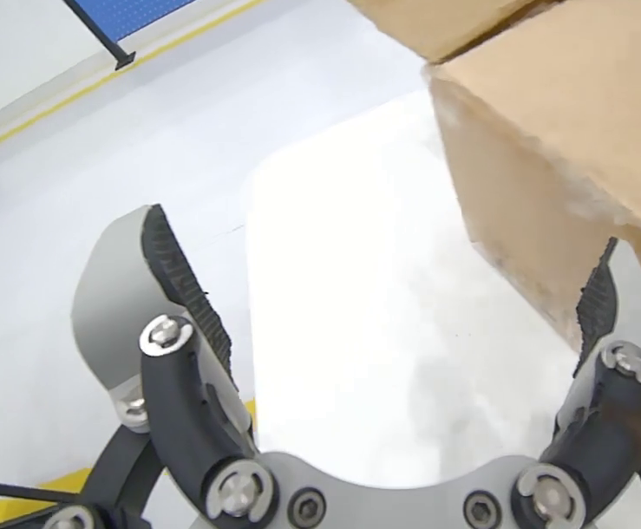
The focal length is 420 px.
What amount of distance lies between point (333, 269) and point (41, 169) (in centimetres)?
257.3

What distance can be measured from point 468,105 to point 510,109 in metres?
0.02

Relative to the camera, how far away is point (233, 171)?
65.35 inches

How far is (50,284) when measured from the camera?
178.1 cm

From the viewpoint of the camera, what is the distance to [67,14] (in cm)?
252.9

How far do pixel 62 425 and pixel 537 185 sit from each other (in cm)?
157.7

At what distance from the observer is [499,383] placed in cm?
25.4

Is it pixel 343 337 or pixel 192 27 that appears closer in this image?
pixel 343 337

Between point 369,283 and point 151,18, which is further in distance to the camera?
point 151,18

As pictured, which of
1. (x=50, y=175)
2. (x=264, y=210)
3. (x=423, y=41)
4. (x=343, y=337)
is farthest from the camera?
(x=50, y=175)

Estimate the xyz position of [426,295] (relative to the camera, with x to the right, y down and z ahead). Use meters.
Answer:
(0.079, 0.024, 0.308)

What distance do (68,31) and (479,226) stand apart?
3.21m

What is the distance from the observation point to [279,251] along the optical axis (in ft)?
1.28

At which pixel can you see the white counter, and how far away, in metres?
(337, 290), 0.344 metres

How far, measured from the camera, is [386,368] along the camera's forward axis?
0.963 feet

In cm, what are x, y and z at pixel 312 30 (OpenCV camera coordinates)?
(-5.2, -120.2, 205.6)

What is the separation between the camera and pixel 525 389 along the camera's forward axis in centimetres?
24.6

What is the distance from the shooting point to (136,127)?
7.232ft
